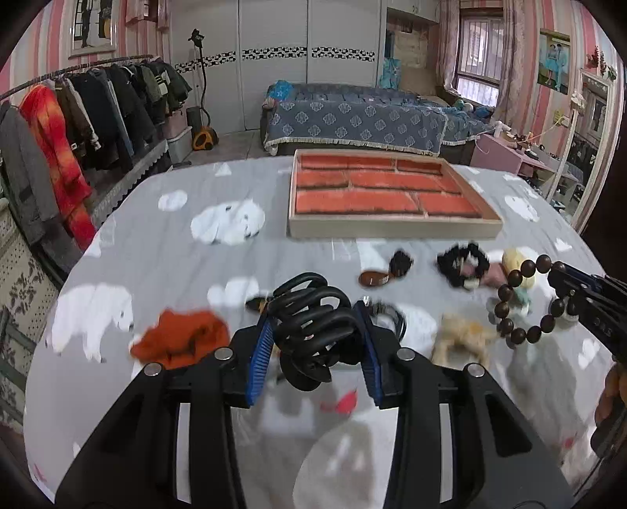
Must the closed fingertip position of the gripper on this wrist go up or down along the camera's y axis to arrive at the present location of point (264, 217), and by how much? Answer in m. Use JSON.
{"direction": "up", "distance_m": 0.080}

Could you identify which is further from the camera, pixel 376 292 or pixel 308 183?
pixel 308 183

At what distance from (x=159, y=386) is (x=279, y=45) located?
3635 mm

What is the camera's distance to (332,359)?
3.72 inches

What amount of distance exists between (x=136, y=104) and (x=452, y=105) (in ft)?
11.592

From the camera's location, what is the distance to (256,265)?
0.898 ft

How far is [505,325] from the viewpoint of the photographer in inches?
7.11

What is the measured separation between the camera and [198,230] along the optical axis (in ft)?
1.047

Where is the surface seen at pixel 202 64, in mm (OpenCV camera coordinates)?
(-1393, -2313, 2128)

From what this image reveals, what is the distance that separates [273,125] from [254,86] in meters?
2.085

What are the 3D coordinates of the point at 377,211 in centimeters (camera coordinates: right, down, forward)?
(9.7, -5.8, 35.6)

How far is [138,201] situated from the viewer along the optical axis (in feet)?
1.228

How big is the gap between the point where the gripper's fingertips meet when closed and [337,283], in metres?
0.129

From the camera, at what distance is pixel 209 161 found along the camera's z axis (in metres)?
2.404

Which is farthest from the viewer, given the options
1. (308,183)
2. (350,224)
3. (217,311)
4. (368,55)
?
(368,55)

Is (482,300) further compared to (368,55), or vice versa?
(368,55)

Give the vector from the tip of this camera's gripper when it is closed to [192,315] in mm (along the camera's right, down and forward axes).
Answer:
(-94, 17, 38)

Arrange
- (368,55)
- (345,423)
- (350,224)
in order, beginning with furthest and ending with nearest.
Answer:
(368,55), (350,224), (345,423)

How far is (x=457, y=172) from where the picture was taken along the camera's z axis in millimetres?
417

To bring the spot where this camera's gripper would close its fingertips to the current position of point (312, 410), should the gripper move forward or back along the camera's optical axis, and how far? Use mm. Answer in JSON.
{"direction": "forward", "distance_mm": 29}

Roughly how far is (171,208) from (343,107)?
1.381 m

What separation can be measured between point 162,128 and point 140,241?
8.498ft

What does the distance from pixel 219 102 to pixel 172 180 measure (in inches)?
125.61

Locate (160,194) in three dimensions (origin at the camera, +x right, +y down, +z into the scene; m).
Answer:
(-0.295, -0.106, 0.392)

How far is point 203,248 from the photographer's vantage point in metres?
0.293

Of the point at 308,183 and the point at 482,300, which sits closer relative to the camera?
the point at 482,300

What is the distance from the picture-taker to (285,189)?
1.304 ft
